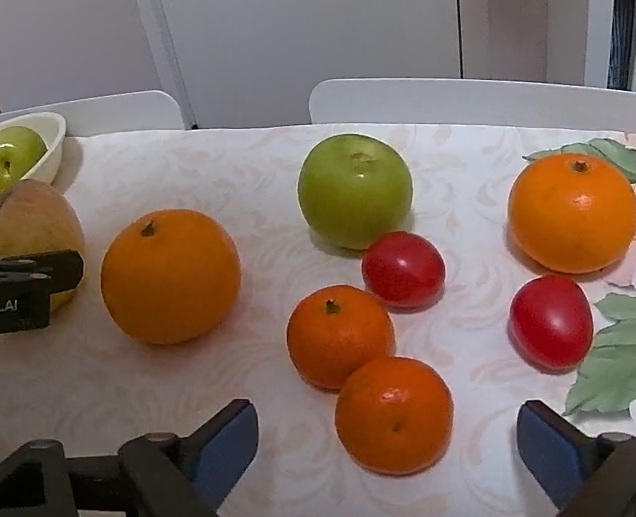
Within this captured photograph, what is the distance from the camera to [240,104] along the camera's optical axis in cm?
141.5

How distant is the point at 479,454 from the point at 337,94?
0.241 meters

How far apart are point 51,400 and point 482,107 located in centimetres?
28.0

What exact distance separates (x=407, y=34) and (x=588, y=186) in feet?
3.458

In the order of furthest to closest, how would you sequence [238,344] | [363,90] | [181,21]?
[181,21]
[363,90]
[238,344]

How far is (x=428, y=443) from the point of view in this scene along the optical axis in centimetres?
15.0

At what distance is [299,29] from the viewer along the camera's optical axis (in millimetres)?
1210

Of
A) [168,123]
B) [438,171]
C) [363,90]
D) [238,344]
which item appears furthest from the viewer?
[168,123]

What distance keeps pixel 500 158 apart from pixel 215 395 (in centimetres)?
20.2

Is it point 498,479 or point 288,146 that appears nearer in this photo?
point 498,479

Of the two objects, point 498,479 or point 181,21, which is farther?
point 181,21

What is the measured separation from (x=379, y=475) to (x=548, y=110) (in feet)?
0.759

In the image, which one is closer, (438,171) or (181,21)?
(438,171)

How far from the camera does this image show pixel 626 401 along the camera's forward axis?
0.163 metres

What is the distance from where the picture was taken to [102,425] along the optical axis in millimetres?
201

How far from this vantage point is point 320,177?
233 mm

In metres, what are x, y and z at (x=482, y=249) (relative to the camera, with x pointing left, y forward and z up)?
(-0.075, 0.238, 0.004)

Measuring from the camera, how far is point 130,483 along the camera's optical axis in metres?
0.080

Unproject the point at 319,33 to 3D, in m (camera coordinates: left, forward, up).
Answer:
(0.007, 1.202, 0.533)

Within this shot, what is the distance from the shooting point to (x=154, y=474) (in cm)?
8.0

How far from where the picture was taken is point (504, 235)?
0.244 metres

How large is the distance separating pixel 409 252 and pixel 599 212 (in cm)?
7.9

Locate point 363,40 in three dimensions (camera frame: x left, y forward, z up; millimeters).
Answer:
(-95, 1181, 508)
